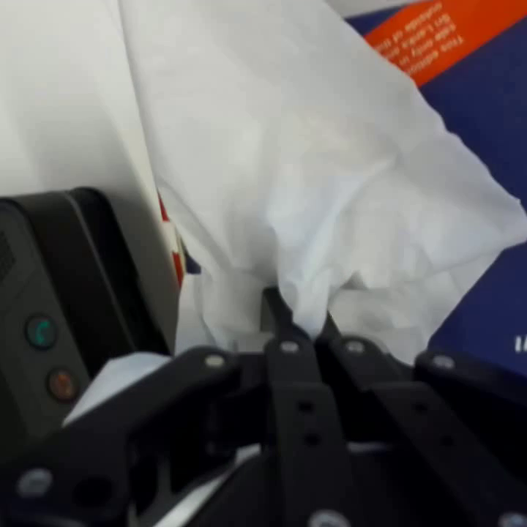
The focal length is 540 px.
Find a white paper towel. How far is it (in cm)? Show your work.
Position in the image: (335, 202)
Edges: (157, 180), (492, 180)
Size in the image = 492 - 157 = 335 px
Physical size ~ 10.1 cm
Depth = focal length * physical size / size in the image = 540 * 10.1 / 335 = 16.3 cm
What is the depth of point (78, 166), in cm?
24.9
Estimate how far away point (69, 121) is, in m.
0.246
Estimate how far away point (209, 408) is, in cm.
11.7
